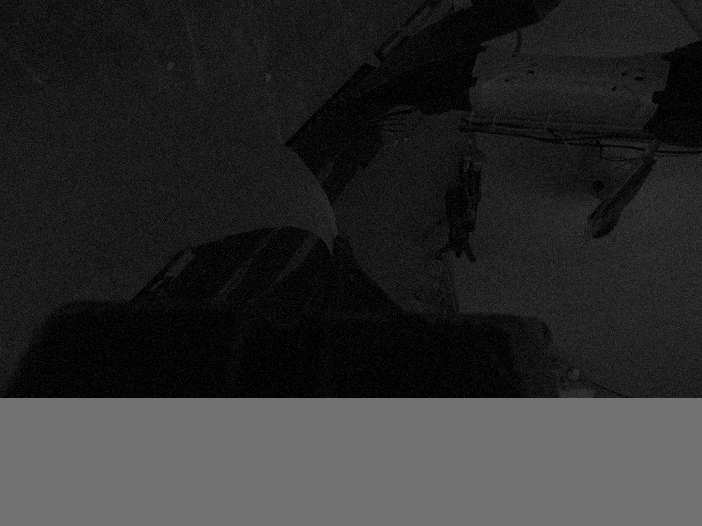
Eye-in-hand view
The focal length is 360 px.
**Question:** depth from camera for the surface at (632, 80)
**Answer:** about 37.0 cm

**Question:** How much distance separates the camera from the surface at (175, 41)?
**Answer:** about 30.2 cm

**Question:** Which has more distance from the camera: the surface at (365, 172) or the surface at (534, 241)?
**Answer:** the surface at (534, 241)

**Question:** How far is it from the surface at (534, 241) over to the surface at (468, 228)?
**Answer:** about 63.8 cm

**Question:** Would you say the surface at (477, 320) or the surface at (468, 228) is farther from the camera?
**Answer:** the surface at (468, 228)

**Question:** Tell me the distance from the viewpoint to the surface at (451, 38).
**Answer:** about 20.8 cm

